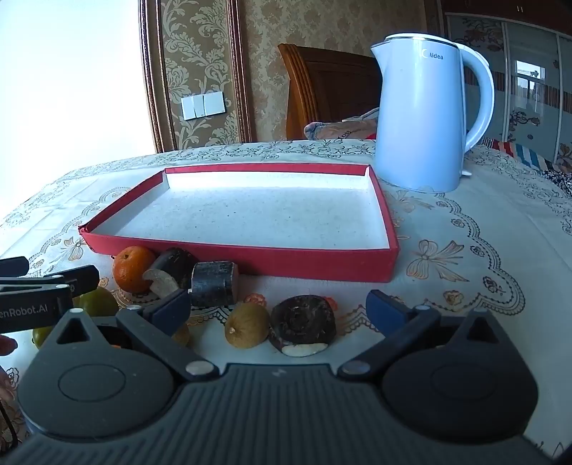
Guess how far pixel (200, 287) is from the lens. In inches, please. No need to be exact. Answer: ~7 inches
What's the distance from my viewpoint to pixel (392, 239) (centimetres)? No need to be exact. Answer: ~20 centimetres
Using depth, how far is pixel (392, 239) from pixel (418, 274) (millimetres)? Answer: ~42 millimetres
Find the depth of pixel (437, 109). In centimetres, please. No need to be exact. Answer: ~29 centimetres
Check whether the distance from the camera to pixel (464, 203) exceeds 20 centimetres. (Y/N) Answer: Y
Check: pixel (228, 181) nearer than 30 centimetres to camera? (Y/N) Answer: N
